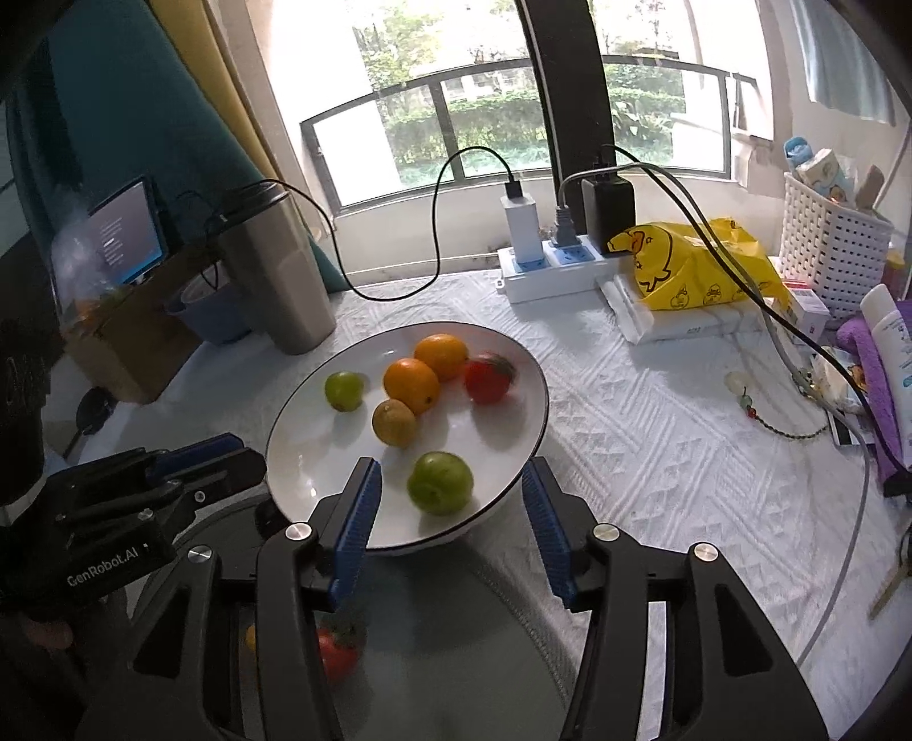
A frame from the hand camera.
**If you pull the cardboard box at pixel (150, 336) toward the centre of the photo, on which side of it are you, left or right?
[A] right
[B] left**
[A]

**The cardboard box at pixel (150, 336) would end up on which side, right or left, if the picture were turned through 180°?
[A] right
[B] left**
[A]

